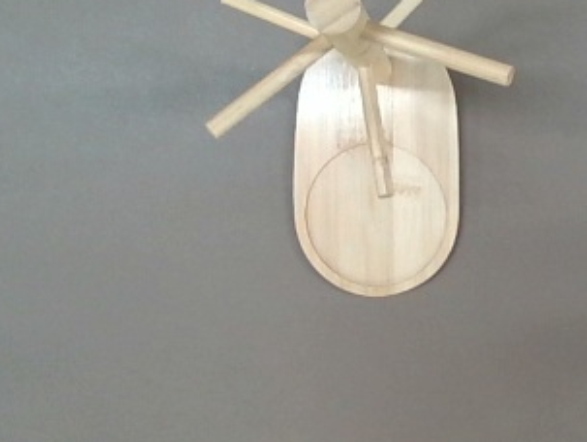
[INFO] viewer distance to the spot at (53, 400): 0.70 m
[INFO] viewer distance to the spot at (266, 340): 0.66 m
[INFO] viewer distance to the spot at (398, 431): 0.65 m
